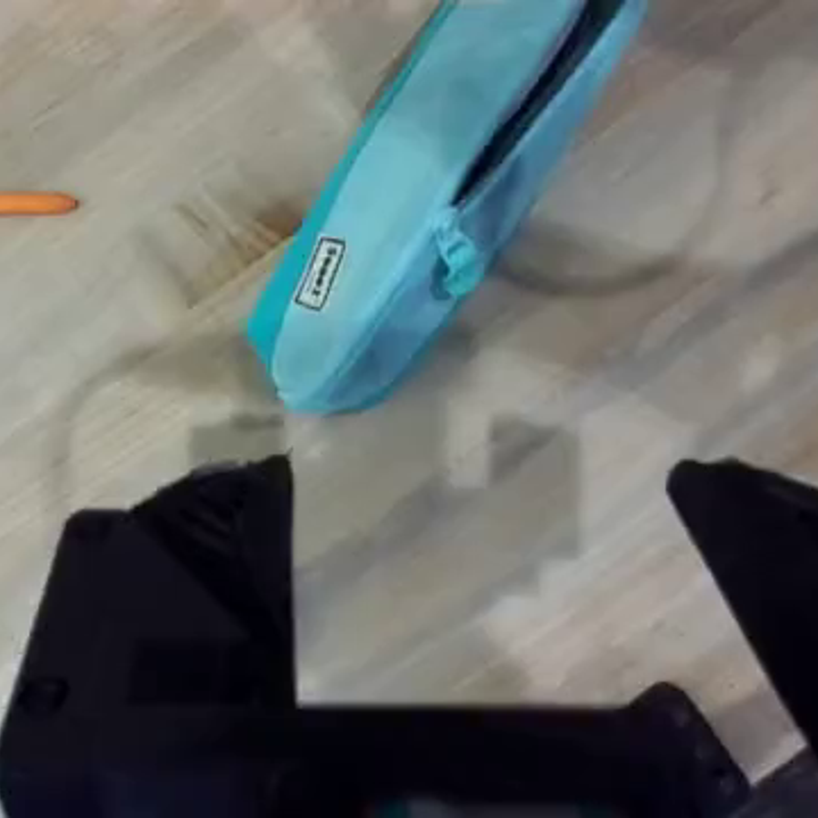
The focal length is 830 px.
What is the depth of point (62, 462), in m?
0.405
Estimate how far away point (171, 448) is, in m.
0.407
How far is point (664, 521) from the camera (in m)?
0.414
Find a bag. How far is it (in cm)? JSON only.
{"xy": [430, 192], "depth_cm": 31.2}
